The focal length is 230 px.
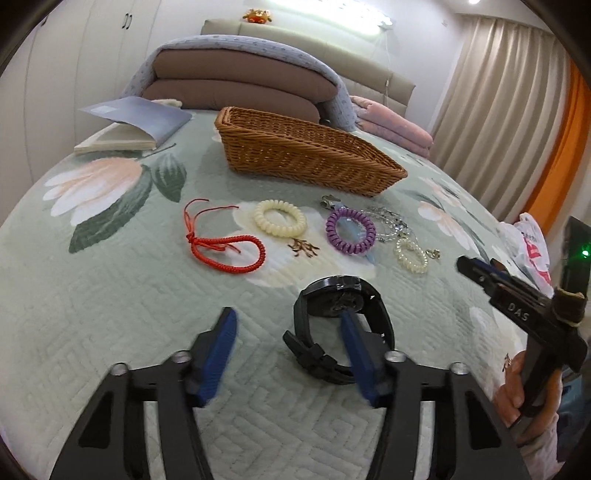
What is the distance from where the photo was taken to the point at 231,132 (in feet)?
0.713

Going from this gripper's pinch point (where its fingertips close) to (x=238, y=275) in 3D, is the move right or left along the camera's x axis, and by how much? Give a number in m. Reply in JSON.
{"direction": "left", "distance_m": 0.038}

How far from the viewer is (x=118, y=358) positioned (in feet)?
0.298

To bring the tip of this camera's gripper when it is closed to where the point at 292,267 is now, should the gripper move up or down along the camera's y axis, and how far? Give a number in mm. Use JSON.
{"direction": "up", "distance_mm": 23}

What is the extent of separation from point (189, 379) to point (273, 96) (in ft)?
2.533

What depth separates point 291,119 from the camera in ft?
1.218

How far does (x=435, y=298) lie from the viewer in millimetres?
205

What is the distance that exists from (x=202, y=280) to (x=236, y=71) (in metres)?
0.698

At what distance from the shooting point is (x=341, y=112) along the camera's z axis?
0.737 meters

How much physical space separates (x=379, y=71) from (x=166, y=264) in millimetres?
2152

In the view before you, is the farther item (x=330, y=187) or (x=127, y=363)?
(x=330, y=187)

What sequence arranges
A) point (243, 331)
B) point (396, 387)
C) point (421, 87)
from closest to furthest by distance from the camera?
point (396, 387) → point (243, 331) → point (421, 87)

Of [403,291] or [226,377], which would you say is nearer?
[226,377]

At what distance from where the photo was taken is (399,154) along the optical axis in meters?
0.929

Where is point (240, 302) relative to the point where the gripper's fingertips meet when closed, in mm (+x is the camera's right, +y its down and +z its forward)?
(-33, -2, 15)

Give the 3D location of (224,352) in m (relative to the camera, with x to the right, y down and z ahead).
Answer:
(-0.029, 0.043, 0.090)

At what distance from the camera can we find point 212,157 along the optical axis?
0.986 ft

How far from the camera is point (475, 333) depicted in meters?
0.183

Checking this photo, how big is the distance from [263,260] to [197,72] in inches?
27.49

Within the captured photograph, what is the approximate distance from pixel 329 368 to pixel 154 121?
1.452ft

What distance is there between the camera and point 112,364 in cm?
8.6

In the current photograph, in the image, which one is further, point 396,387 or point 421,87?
point 421,87

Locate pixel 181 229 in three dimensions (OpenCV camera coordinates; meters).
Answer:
(-0.093, -0.019, 0.178)

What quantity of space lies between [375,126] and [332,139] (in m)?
1.092

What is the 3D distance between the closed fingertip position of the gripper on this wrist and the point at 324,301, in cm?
2.3

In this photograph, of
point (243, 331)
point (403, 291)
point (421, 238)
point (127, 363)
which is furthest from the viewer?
point (421, 238)

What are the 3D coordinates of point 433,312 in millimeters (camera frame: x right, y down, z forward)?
(141, 59, 189)
